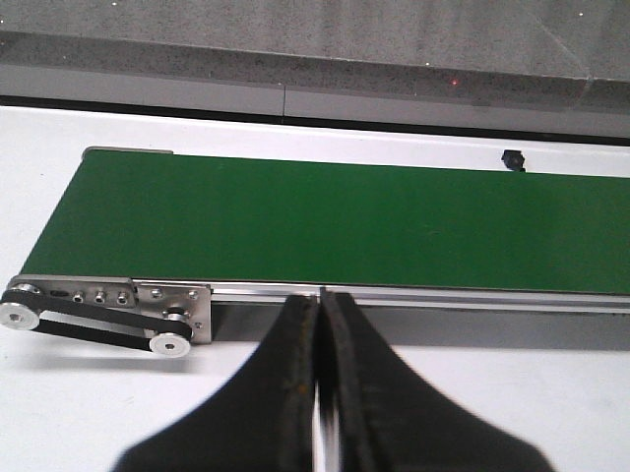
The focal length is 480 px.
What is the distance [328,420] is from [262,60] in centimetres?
52.9

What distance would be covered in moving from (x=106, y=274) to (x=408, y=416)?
0.311m

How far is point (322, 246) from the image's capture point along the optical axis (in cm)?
37.5

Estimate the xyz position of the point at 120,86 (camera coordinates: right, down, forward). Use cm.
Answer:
(-24.1, -15.8, 60.0)

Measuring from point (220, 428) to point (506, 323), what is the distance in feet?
1.342

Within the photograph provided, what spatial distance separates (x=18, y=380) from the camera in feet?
1.127

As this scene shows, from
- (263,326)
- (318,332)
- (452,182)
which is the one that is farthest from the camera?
(452,182)

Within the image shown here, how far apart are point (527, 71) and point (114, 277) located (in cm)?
52.6

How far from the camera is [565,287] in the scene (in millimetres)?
364

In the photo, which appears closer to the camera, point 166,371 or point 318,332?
point 318,332

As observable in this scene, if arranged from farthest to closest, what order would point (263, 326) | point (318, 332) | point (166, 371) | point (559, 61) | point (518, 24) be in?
point (518, 24) → point (559, 61) → point (263, 326) → point (166, 371) → point (318, 332)

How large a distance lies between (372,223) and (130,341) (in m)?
0.204

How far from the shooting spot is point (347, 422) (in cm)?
6.7

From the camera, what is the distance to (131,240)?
36.0 cm

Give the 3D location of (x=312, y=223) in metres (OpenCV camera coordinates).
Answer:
(-0.003, 0.008, 0.393)

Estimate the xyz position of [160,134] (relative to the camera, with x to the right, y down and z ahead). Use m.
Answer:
(-0.190, -0.098, 0.593)

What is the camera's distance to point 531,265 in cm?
37.7

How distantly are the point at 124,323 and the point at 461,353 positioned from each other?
0.259m

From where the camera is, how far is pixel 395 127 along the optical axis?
650 mm

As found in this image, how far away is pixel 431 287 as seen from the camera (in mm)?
354

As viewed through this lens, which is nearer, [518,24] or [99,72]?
[99,72]

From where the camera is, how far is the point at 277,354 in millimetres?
86
